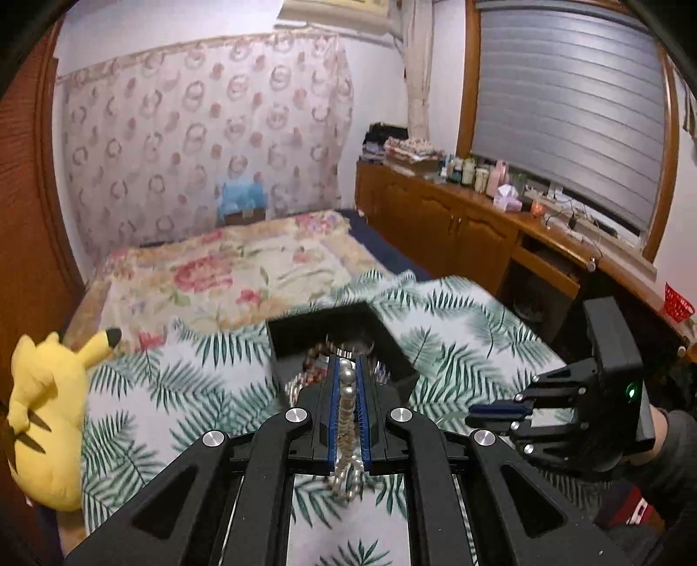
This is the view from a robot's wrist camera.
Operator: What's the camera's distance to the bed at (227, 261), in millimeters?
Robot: Around 1061 millimeters.
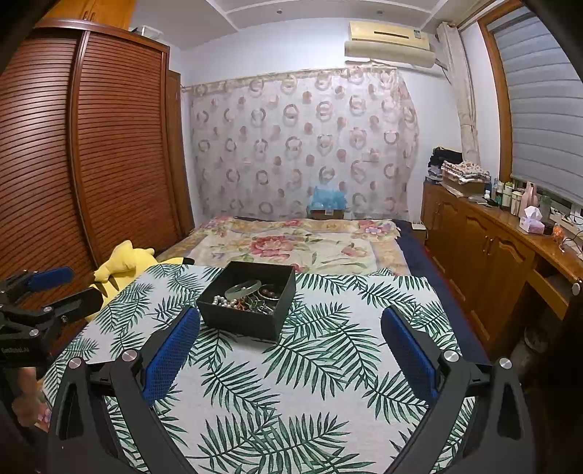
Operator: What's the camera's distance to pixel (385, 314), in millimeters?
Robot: Around 103 millimeters.
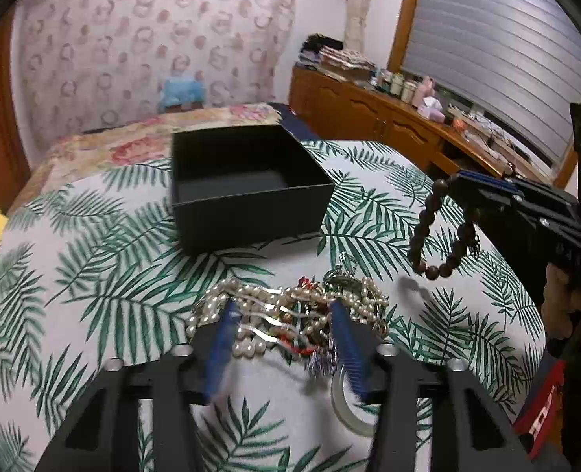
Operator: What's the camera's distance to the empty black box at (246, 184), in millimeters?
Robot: Around 269 millimeters.
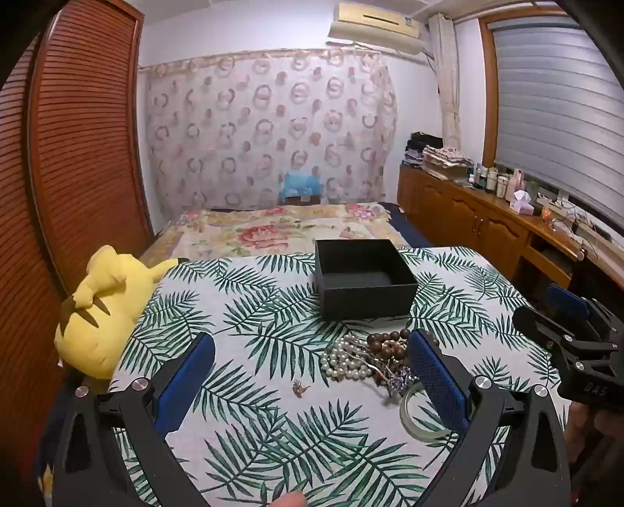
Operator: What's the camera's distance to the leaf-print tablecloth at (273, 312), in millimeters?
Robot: Around 333 millimeters.
